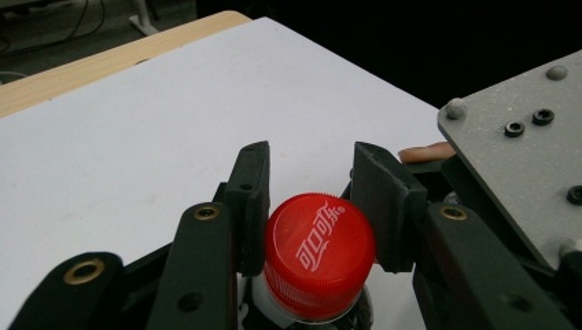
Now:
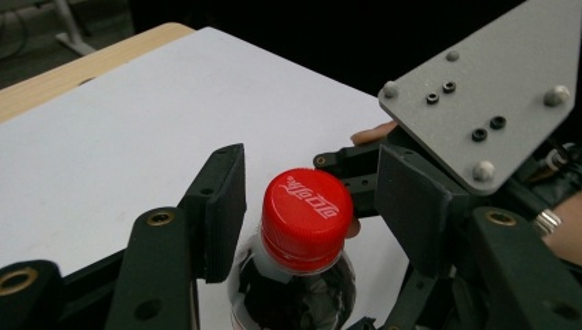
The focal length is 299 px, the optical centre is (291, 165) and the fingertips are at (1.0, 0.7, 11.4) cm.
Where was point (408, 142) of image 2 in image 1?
[467, 177]
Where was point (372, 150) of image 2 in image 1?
[422, 173]
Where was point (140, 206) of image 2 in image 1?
[172, 191]
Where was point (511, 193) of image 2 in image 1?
out of view
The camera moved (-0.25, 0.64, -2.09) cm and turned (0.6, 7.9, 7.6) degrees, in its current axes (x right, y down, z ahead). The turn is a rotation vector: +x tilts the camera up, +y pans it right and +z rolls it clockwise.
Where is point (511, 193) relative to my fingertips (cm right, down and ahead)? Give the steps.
In image 1: out of view, so can't triangulate
Estimated depth ~ 13.0 cm
Right of the camera = (x - centre x) * depth / focal length = (511 - 291) * 13.0 / 299 = 9.6 cm
Down from the camera = (y - centre y) * depth / focal length = (193 - 165) * 13.0 / 299 = 1.2 cm
From the fingertips = (right, down, depth) - fingertips = (9.6, 1.2, 13.0) - (1.0, 0.7, 11.4) = (8.6, 0.5, 1.6) cm
Between the fingers? no
